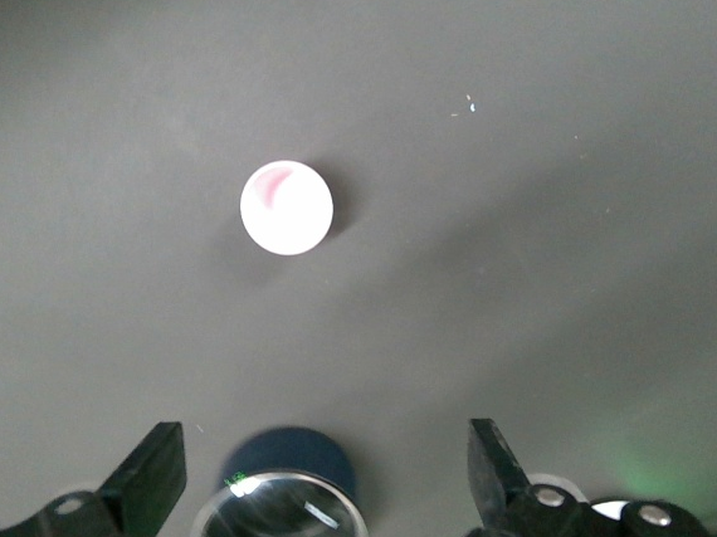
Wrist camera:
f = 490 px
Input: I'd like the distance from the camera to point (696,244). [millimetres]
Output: 525
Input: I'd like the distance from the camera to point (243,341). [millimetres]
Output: 513
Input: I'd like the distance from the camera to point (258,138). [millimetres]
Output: 462
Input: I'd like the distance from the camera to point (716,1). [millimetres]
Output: 461
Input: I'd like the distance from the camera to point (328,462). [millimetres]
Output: 510
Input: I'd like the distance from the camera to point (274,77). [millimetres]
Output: 449
